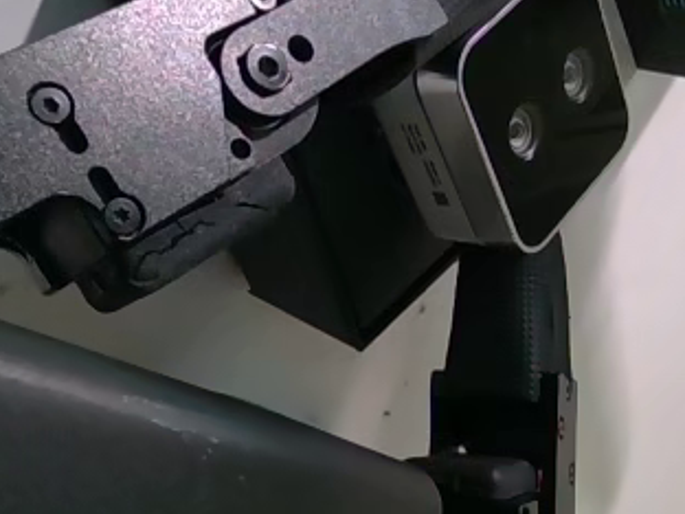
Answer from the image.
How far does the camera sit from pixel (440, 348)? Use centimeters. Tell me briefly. I'd estimate 27.1 cm.
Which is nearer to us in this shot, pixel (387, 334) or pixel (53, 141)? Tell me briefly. Looks like pixel (53, 141).
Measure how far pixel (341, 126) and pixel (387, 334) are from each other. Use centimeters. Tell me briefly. They're about 10.6 cm apart.
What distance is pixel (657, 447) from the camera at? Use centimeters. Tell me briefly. Depth: 43.3 cm.
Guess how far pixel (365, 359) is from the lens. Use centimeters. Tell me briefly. Maybe 24.7 cm.
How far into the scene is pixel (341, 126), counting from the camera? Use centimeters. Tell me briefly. Roughly 15.7 cm from the viewpoint.
